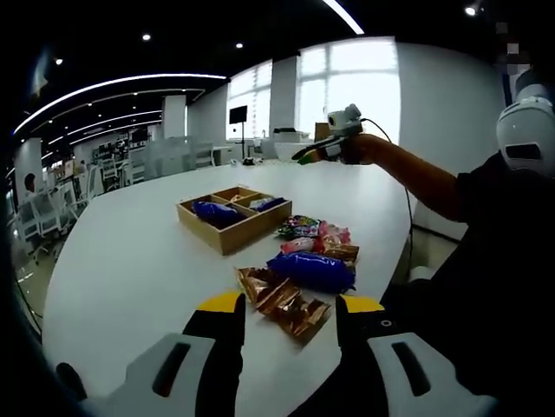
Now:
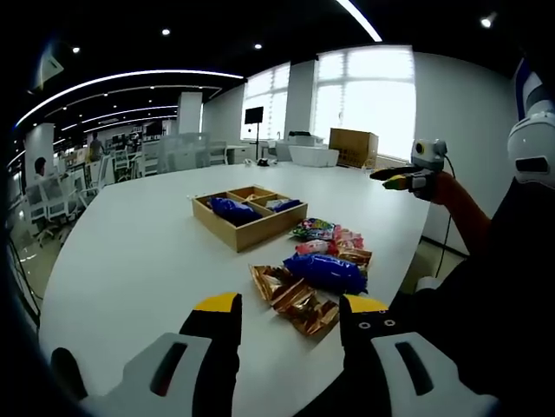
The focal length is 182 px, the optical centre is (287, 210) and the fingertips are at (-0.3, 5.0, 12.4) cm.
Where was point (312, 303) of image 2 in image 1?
[298, 303]
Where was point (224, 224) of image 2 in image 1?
[208, 228]
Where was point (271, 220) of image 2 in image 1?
[255, 220]
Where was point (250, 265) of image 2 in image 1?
[235, 268]
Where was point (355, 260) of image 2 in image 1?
[342, 255]
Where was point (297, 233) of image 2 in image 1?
[283, 231]
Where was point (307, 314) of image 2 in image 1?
[293, 315]
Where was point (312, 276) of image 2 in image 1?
[298, 275]
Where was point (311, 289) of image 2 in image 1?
[296, 288]
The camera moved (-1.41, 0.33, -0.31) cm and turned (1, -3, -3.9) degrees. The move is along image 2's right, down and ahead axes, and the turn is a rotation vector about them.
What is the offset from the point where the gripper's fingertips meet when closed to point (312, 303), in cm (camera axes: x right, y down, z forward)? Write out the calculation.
Match in image 1: (298, 303)
Lens distortion: too large to triangulate
Depth ≈ 19.1 cm
Right of the camera ≈ 2.9 cm
Down from the camera ≈ 10.7 cm
Offset = (right, down, depth) - fingertips = (2.9, 10.7, 19.1) - (-0.3, 5.0, 12.4) = (3.2, 5.7, 6.7) cm
Would the fingertips close on that exact spot? no
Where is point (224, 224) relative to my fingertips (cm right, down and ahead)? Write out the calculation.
Match in image 1: (208, 228)
Lens distortion: small
Without the rotation = (208, 228) rotated by (-1, 3, 3.9) degrees = (218, 226)
Disparity in x = 218 - 224 = -6 px, too small to triangulate
Depth ≈ 31.0 cm
Right of the camera ≈ -11.3 cm
Down from the camera ≈ 2.4 cm
Offset = (right, down, depth) - fingertips = (-11.3, 2.4, 31.0) - (-0.3, 5.0, 12.4) = (-11.0, -2.6, 18.6) cm
Would the fingertips close on that exact spot? no
